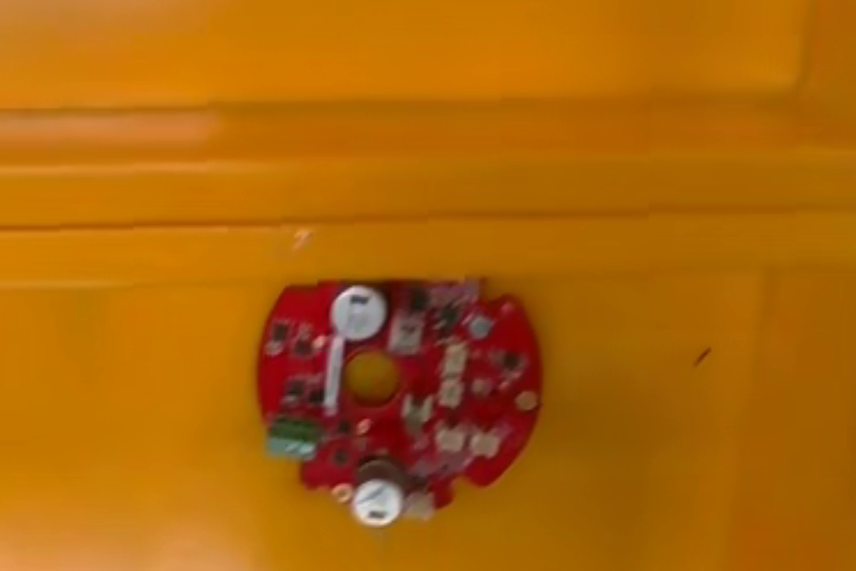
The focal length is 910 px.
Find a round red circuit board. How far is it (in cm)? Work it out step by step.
Position in the image: (465, 383)
Edges: (261, 404), (539, 404)
Size in the image = 539 − 261 = 278 px
Real size ≈ 8.9 cm
Distance from the camera = focal length × real size ÷ size in the image = 910 × 8.9 ÷ 278 = 29.1 cm
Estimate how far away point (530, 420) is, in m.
0.29
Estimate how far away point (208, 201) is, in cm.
21.5
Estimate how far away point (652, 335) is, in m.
0.30
